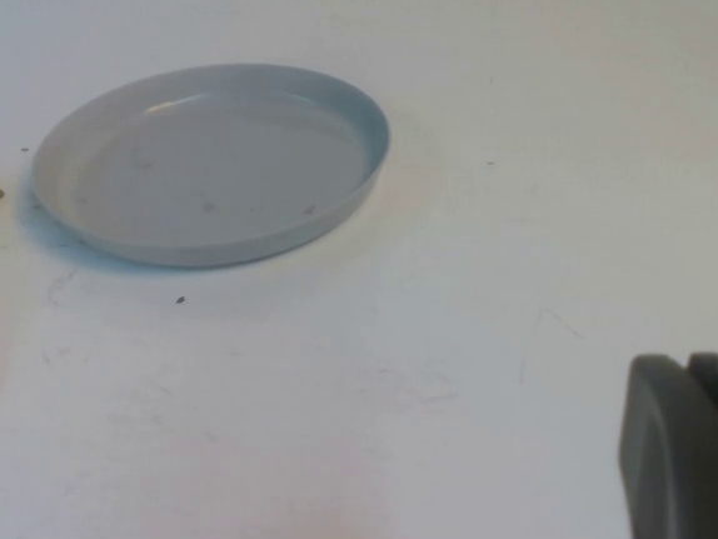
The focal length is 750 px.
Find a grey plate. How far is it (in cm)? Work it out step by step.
Position in the image: (207, 164)
Edges: (31, 165), (382, 165)
Span in the image = 382 - 31 = 351 px
Physical span ≈ 18.7 cm
Depth = focal length * physical span / span in the image = 750 * 18.7 / 351 = 40.0 cm
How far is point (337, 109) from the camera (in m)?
0.473
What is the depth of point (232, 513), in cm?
26.0
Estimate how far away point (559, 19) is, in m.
0.596
